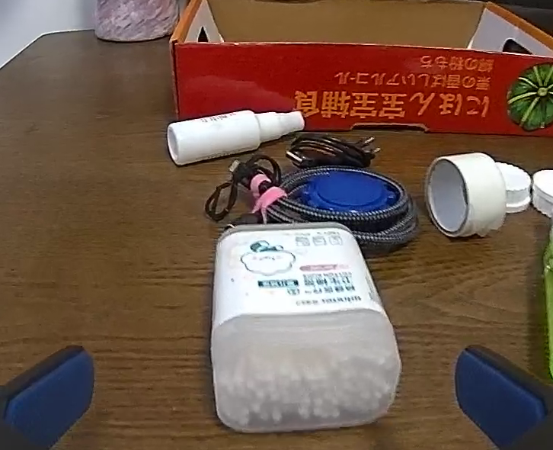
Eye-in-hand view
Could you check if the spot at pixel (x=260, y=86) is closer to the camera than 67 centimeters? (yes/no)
Yes
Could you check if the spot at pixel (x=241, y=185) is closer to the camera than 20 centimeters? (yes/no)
No
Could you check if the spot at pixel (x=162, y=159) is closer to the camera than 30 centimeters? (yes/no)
No
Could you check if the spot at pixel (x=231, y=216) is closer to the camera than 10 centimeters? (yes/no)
No
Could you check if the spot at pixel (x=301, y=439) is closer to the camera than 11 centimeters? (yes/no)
No
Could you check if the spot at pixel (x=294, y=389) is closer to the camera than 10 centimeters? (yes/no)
No
